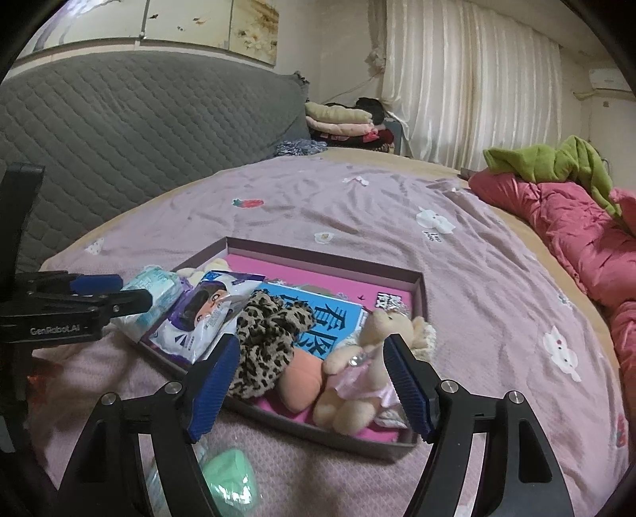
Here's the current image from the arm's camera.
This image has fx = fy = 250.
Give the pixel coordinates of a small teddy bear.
[374, 358]
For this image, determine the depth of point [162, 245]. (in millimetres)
374 millimetres
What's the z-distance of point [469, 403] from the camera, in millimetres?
61 millimetres
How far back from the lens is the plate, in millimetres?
Not in frame
